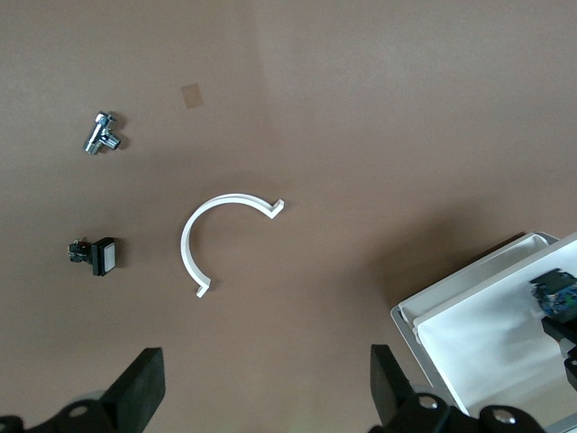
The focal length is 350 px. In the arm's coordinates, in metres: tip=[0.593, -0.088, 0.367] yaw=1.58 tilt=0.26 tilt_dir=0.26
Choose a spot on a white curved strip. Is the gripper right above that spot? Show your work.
White curved strip: pixel (271, 211)
Where the gripper would land: (266, 179)
Offset right in the picture ≈ 0.005 m
Offset up in the picture ≈ -0.043 m
Picture right, in the arm's axes = (cos(yaw), sin(yaw)) = (cos(1.58), sin(1.58)) = (-0.009, 1.000)
Picture up, in the arm's axes = (-sin(yaw), cos(yaw)) = (-1.000, -0.009)
Move = offset right × picture right + offset up × picture up = 0.005 × (-0.009, 1.000) + (-0.043) × (-1.000, -0.009) = (0.043, 0.005) m
Goal = tip + move = (0.593, -0.088) + (0.043, 0.005) = (0.636, -0.083) m
Length of the move = √(0.043² + 0.005²) = 0.043 m
Lined up (within 0.02 m)? 0.043 ≥ 0.02, so no
